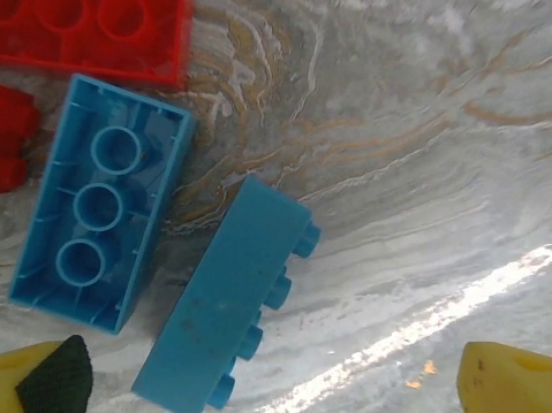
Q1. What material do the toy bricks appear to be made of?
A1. They appear to be made of plastic.

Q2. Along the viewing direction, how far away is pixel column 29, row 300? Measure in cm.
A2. 12.0 cm

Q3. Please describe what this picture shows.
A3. The picture shows blue and red toy building bricks on a grey marble-patterned surface, with yellow gripper tips visible at the lower edges.

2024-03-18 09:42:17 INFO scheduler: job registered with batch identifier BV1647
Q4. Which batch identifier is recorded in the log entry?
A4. The recorded batch identifier is BV1647.

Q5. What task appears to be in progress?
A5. Picking up toy building bricks

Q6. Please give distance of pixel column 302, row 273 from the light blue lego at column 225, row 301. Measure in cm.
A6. 3.9 cm

